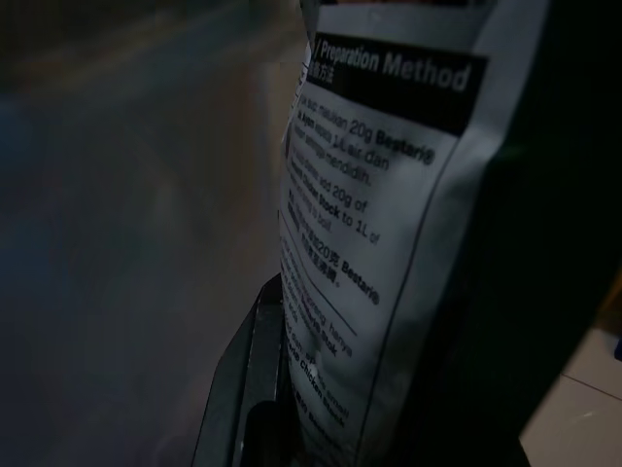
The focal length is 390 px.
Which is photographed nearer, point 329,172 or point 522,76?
point 522,76

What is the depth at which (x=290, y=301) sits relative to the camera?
66mm

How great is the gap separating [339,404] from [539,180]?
41 millimetres

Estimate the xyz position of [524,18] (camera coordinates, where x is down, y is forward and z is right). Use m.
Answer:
(-0.022, 0.038, 0.021)

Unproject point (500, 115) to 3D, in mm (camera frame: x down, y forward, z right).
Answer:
(-13, 41, 20)

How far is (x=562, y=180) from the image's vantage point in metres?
0.041

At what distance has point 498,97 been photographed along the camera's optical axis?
0.041 metres

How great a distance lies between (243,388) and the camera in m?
0.067

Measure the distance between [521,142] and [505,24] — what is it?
0.041 ft

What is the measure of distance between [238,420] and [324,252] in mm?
31

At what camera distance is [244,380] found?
0.068m

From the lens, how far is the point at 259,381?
6.8 centimetres

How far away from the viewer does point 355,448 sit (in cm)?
5.8

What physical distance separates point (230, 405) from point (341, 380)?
21 millimetres

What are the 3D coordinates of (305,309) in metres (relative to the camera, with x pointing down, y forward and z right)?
(0.012, 0.061, -0.001)

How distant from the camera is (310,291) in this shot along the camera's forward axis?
61 millimetres

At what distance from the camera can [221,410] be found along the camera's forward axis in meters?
0.065
